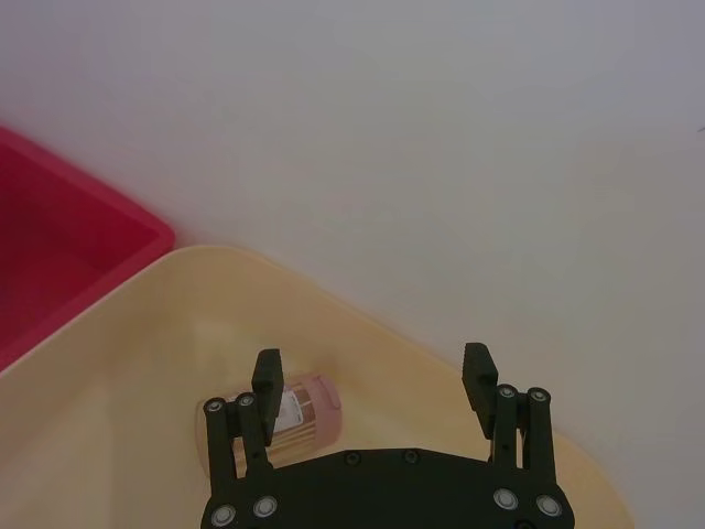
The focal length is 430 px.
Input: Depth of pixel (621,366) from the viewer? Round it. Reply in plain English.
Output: The camera sees pixel (621,366) at a depth of 25 cm.
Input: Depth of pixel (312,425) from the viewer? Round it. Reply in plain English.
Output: The camera sees pixel (312,425) at a depth of 26 cm.
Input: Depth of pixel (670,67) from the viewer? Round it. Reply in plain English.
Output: The camera sees pixel (670,67) at a depth of 18 cm.
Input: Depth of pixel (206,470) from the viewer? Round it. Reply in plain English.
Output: The camera sees pixel (206,470) at a depth of 24 cm.
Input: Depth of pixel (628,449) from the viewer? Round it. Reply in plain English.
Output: The camera sees pixel (628,449) at a depth of 28 cm.
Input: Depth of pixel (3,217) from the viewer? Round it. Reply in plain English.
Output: The camera sees pixel (3,217) at a depth of 29 cm.
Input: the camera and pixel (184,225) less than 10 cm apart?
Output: No.
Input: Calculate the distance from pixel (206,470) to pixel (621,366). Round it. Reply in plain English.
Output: Pixel (621,366) lies at a distance from pixel (206,470) of about 25 cm.
